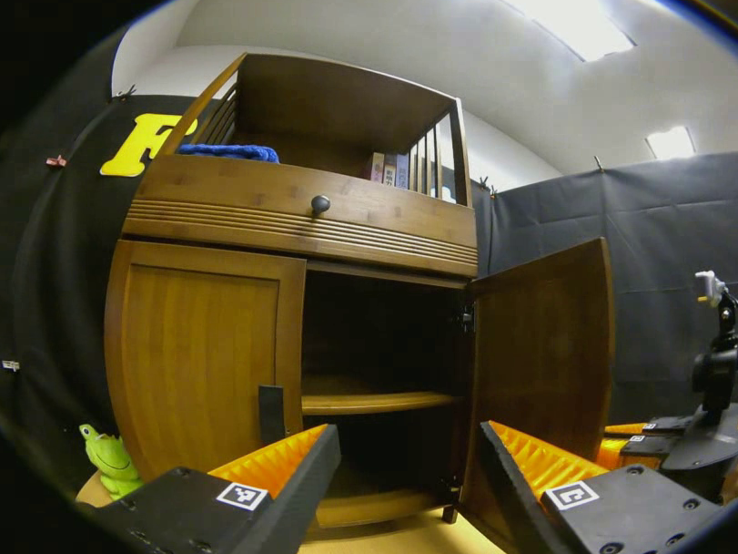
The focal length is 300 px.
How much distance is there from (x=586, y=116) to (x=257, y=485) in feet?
8.706

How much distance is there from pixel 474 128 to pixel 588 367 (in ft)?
6.982

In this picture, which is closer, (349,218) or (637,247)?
(349,218)

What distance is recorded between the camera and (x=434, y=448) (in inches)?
19.77

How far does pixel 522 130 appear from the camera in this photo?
6.146 ft

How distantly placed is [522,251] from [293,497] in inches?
52.27

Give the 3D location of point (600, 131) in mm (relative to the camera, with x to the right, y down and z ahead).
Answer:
(1824, -1416, 1536)

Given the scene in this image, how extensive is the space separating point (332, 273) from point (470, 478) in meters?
0.459

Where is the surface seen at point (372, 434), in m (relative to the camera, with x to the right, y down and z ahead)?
(-0.003, 0.527, 0.750)

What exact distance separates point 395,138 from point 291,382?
820mm

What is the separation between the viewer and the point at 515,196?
127.5 cm

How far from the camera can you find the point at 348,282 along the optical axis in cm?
46.3

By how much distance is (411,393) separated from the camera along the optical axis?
0.492 meters

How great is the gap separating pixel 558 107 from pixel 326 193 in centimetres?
224.1

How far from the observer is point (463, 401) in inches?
16.73

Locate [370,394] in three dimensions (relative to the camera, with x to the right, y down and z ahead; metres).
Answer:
(-0.001, 0.236, 0.478)

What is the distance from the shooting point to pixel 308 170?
40.8cm

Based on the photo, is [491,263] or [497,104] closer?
[491,263]

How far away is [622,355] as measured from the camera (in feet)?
2.311

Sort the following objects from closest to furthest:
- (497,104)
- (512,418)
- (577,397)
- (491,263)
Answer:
1. (577,397)
2. (512,418)
3. (491,263)
4. (497,104)

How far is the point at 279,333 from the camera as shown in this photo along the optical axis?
345 millimetres

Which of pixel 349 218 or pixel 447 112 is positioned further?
pixel 447 112

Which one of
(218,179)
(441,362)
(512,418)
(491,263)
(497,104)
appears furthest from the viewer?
(497,104)
